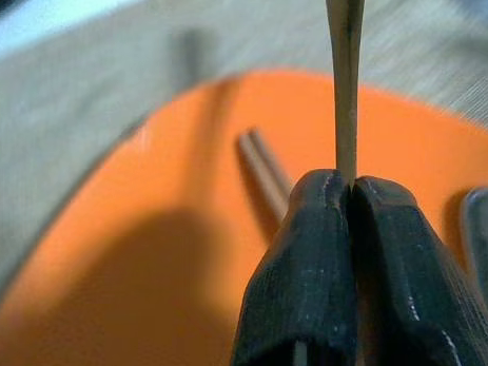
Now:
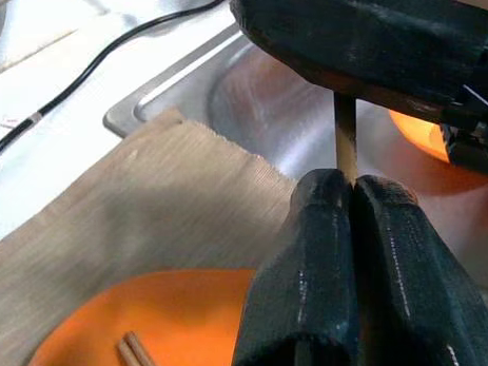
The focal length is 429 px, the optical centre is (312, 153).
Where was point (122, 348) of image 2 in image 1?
[244, 144]
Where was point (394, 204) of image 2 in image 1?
on the gripper
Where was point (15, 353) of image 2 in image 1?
[119, 120]
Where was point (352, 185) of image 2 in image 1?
on the gripper
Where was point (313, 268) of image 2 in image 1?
on the gripper
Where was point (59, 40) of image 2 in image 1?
out of view
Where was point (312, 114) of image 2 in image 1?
out of view
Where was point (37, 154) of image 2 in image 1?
out of view
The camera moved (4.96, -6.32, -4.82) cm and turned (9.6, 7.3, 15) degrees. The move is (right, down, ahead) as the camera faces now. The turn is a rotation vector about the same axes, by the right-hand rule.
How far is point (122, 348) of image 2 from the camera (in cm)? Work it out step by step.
In image 1: (244, 144)
Lens distortion: small
Corrected for the turn = (244, 144) rotated by (-9.6, -7.3, -15) degrees = (195, 243)
Parallax in y = 243 − 348 = -105 px
Pixels from centre = 243 − 153 = 90 px
Depth = (focal length × move down − pixels from centre × move ahead) / parallax = (429 × (-6.32) − 90 × (-4.82)) / (-105) = (-2711.28 − (-433.8)) / (-105) = -2277.48 / (-105) = 21.7 cm
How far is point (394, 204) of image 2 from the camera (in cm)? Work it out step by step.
In image 1: it moves with the camera, so can't triangulate
Depth ≈ 8.2 cm
